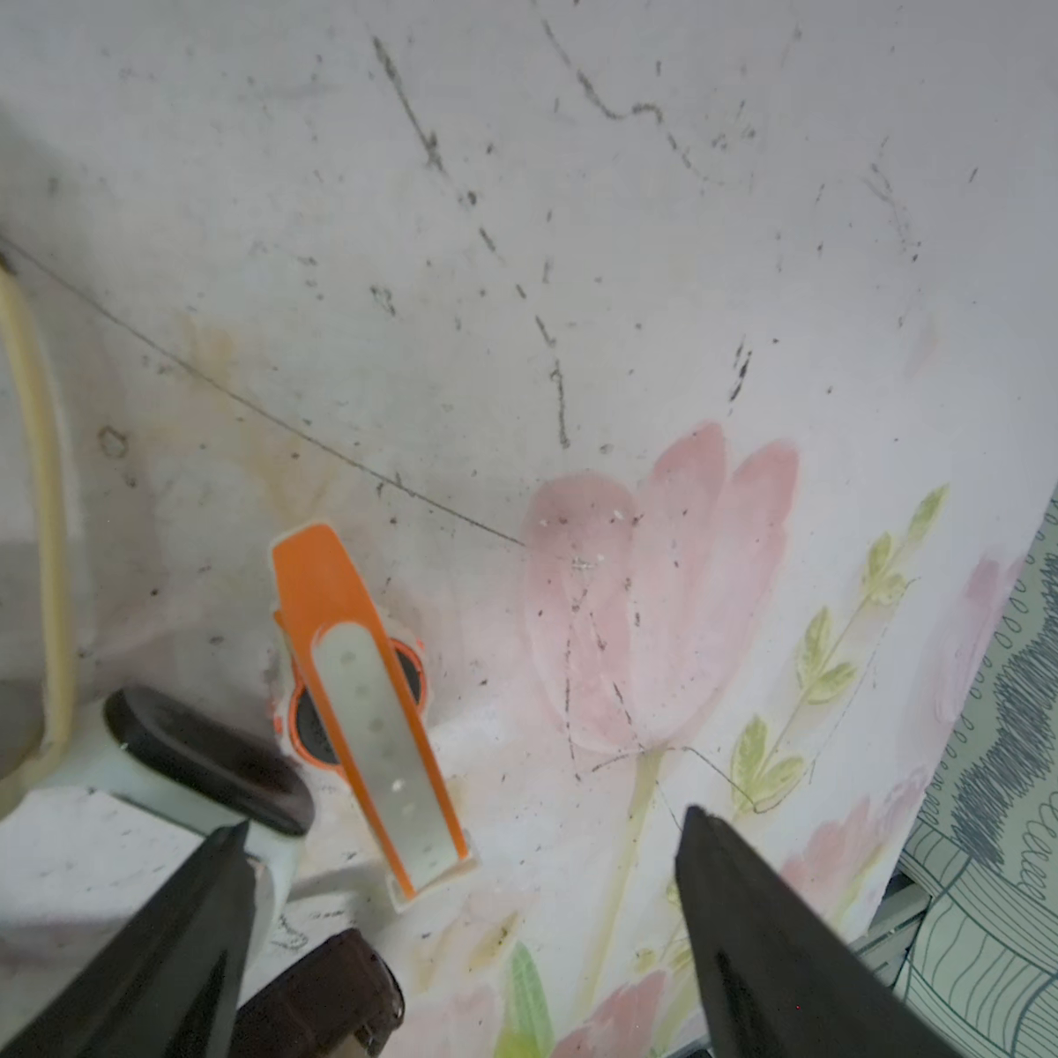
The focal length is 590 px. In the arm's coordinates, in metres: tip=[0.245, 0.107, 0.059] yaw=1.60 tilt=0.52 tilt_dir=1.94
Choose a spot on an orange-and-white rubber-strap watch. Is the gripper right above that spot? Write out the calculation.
Orange-and-white rubber-strap watch: pixel (367, 697)
Where the gripper would land: (446, 825)
Offset right in the image ≈ -0.012 m
Offset up in the image ≈ 0.024 m
Image right, in the arm's axes = (cos(yaw), sin(yaw)) = (cos(1.60), sin(1.60)) = (-0.029, 1.000)
Image up, in the arm's axes = (-sin(yaw), cos(yaw)) = (-1.000, -0.029)
Move = offset right × image right + offset up × image up = -0.012 × (-0.029, 1.000) + 0.024 × (-1.000, -0.029) = (-0.024, -0.013) m
Goal = tip + move = (0.245, 0.107) + (-0.024, -0.013) = (0.221, 0.094) m
Length of the move = √((-0.024)² + (-0.013)²) = 0.027 m
Lined up (within 0.02 m)? 0.027 ≥ 0.02, so no
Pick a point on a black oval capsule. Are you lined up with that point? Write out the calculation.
Black oval capsule: pixel (212, 770)
Where the gripper would land: (446, 825)
Offset right in the image ≈ -0.034 m
Offset up in the image ≈ 0.008 m
Image right, in the arm's axes = (cos(yaw), sin(yaw)) = (cos(1.60), sin(1.60)) = (-0.029, 1.000)
Image up, in the arm's axes = (-sin(yaw), cos(yaw)) = (-1.000, -0.029)
Move = offset right × image right + offset up × image up = -0.034 × (-0.029, 1.000) + 0.008 × (-1.000, -0.029) = (-0.007, -0.034) m
Goal = tip + move = (0.245, 0.107) + (-0.007, -0.034) = (0.238, 0.073) m
Length of the move = √((-0.007)² + (-0.034)²) = 0.035 m
Lined up (within 0.02 m)? 0.035 ≥ 0.02, so no
